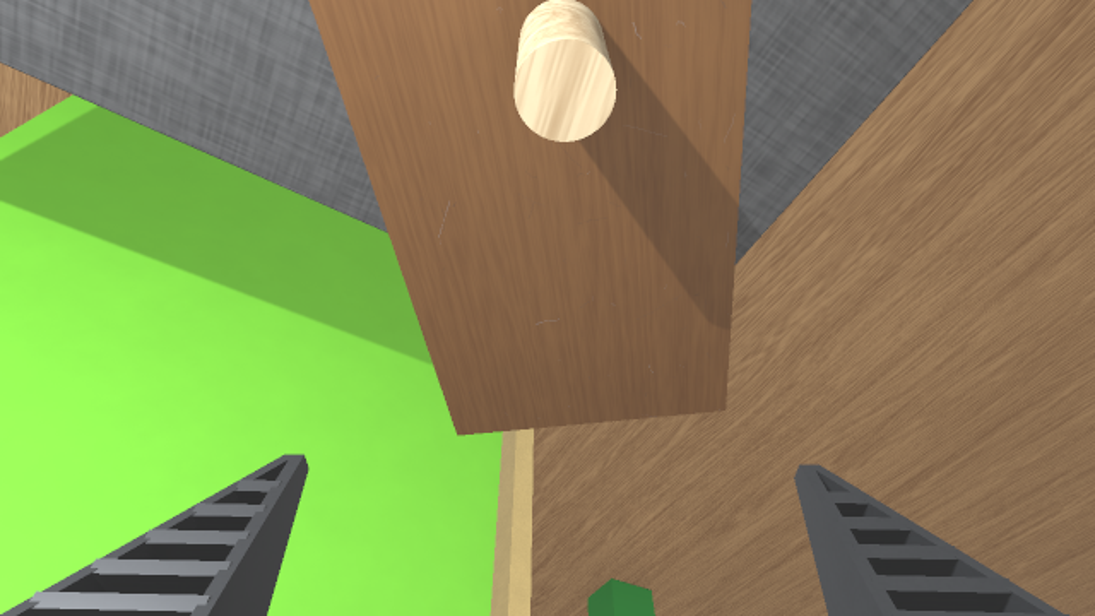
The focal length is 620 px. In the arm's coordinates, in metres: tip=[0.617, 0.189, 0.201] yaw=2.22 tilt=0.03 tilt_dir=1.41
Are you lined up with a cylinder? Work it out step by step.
Cylinder: pixel (563, 72)
Going straight down, the gripper lands at: (546, 95)
Error right in the picture: about 0.008 m
Error up in the picture: about 0.010 m
Picture right, in the arm's axes = (cos(yaw), sin(yaw)) = (cos(2.22), sin(2.22)) = (-0.605, 0.797)
Picture up, in the arm's axes = (-sin(yaw), cos(yaw)) = (-0.797, -0.605)
Move = error right * picture right + error up * picture up = 0.008 * (-0.605, 0.797) + 0.010 * (-0.797, -0.605) = (-0.013, 0.000) m
New position = tip + move = (0.617, 0.189) + (-0.013, 0.000) = (0.604, 0.189) m
Length of the move = sqrt((-0.013)^2 + 0.000^2) = 0.013 m
Lined up (within 0.02 m)? 0.013 < 0.02, so yes
